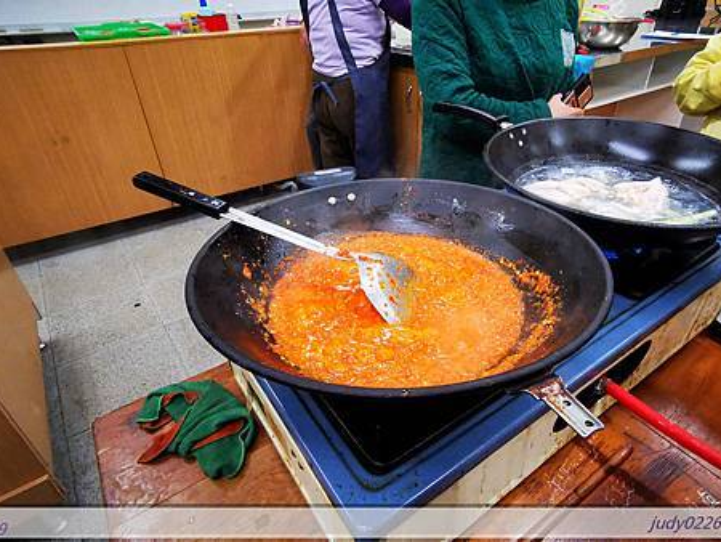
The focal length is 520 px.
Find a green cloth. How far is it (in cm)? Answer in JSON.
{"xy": [202, 425], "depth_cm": 54.0}
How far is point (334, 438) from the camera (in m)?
0.432
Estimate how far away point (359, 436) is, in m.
0.425
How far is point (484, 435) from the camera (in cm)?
43.0
